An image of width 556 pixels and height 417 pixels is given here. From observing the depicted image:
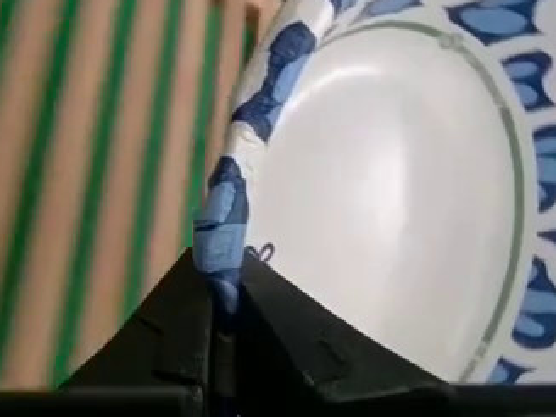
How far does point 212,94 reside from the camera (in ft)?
0.94

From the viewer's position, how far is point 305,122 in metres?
0.15

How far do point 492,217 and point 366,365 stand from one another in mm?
143

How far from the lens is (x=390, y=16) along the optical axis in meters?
0.15

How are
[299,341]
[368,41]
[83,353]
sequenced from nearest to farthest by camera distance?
1. [299,341]
2. [368,41]
3. [83,353]

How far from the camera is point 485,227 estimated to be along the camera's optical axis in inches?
7.75

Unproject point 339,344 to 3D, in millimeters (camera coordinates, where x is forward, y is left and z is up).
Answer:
(71, -7, -17)

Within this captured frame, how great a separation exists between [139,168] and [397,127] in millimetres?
120

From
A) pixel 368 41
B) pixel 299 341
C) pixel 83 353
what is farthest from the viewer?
pixel 83 353

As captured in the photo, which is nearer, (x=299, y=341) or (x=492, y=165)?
(x=299, y=341)

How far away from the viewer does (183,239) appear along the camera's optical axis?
256 mm

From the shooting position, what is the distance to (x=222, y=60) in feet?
0.97

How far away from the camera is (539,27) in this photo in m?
0.17

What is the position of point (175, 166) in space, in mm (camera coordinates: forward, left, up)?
(258, 49, 20)

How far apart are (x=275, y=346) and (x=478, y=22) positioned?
5.21 inches

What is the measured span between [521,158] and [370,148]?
0.183 feet

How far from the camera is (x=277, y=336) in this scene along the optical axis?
2.89 inches

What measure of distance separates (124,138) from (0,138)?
5.7cm

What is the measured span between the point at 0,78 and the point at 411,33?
0.15 m

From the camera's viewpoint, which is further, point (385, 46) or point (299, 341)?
point (385, 46)

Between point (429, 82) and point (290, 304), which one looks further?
point (429, 82)

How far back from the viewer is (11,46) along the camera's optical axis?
0.20m

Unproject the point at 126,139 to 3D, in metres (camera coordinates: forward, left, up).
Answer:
(0.240, 0.068, 0.031)
